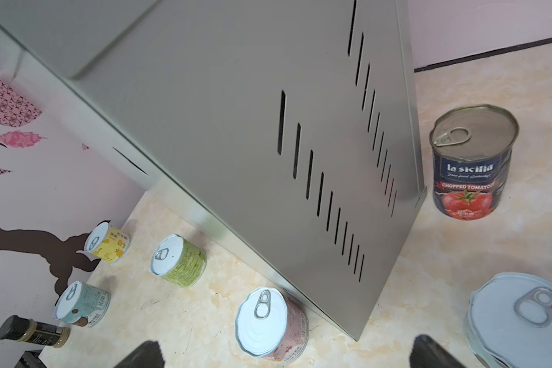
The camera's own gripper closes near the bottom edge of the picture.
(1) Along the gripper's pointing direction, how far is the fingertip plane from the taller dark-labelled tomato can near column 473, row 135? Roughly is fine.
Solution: 20 cm.
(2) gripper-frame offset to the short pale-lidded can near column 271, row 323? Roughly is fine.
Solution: Left 1 cm, down 16 cm, forward 15 cm.
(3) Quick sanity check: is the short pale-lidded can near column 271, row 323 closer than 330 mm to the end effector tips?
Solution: Yes.
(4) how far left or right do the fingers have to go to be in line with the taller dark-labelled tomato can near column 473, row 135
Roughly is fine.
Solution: Right 19 cm.
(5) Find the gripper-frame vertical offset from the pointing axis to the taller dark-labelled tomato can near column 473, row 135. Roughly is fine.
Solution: Up 3 cm.
